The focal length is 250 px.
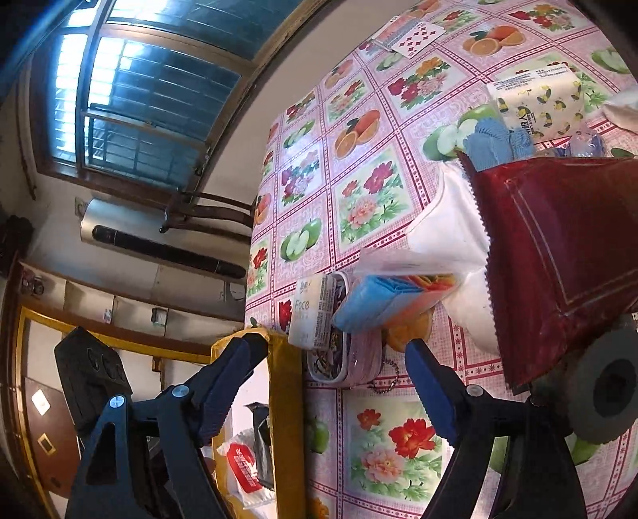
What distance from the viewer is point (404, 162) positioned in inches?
7.89

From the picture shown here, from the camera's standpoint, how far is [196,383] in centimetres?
7.5

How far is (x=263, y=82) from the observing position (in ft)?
3.12

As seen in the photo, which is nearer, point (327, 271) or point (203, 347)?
point (327, 271)

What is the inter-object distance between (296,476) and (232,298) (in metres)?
2.12

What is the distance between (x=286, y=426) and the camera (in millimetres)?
205

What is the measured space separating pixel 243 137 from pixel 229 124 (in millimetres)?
124

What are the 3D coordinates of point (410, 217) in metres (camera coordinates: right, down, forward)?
(0.069, -0.045, 0.186)

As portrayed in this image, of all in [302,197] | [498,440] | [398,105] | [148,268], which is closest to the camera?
[498,440]

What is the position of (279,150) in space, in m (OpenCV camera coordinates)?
(-0.093, -0.254, 0.452)

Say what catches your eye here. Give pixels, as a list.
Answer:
- dark red bag (558, 255)

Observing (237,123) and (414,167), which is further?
(237,123)

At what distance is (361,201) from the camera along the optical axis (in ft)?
0.78

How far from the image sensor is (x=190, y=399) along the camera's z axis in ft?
0.22

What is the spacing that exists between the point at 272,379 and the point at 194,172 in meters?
1.79

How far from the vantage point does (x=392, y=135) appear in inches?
8.70

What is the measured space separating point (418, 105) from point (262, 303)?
32.8 centimetres

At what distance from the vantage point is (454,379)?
0.08 m
